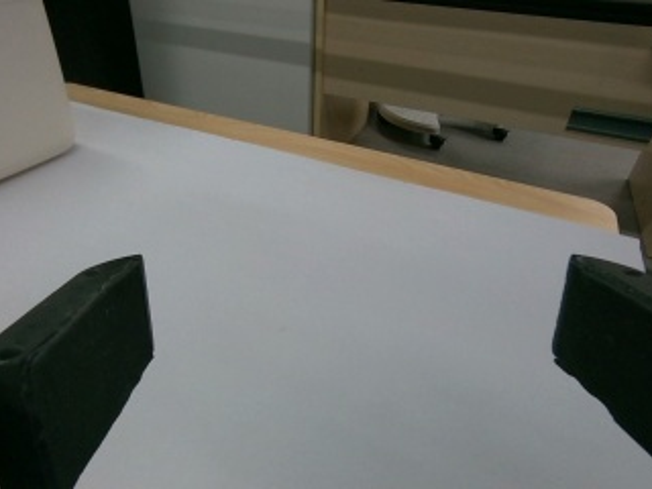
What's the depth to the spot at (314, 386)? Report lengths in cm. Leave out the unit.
23.9
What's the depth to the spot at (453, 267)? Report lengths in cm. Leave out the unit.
32.6
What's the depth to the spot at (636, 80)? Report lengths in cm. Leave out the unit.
117.4
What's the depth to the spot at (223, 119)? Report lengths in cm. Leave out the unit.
59.6
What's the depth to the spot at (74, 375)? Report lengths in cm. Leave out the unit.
6.0
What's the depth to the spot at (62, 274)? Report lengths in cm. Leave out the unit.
30.3
